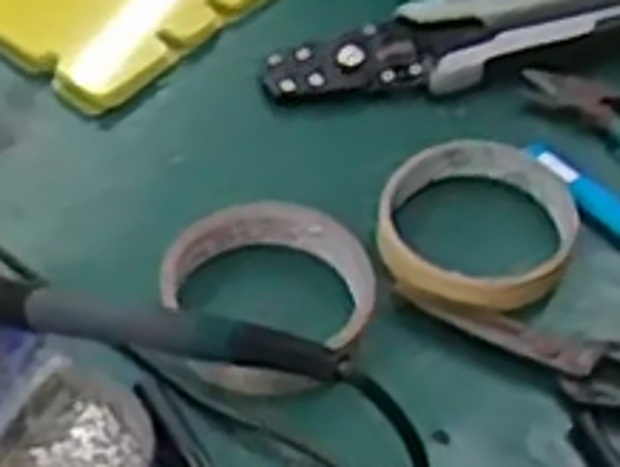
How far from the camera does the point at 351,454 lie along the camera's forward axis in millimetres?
582

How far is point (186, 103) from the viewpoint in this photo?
28.30 inches

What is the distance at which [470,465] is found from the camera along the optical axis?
1.944ft

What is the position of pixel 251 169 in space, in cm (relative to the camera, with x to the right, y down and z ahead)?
(-2.5, -2.8, 69.4)

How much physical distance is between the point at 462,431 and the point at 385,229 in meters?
0.099

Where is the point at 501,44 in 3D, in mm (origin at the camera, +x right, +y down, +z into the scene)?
(86, -84, 722)

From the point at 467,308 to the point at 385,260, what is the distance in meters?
0.042

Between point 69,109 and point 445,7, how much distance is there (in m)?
0.180

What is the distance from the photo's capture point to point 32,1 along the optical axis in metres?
0.738

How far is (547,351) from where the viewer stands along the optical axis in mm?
622

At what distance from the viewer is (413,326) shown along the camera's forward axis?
0.634m

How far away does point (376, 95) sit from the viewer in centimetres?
72.6

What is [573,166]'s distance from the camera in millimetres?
684

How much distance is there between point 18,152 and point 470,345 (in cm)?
21.5

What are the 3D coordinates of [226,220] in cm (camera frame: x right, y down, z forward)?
(-3.4, -0.5, 65.3)

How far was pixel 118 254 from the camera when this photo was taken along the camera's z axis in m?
0.648

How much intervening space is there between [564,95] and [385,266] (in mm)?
119

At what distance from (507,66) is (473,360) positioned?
0.524ft
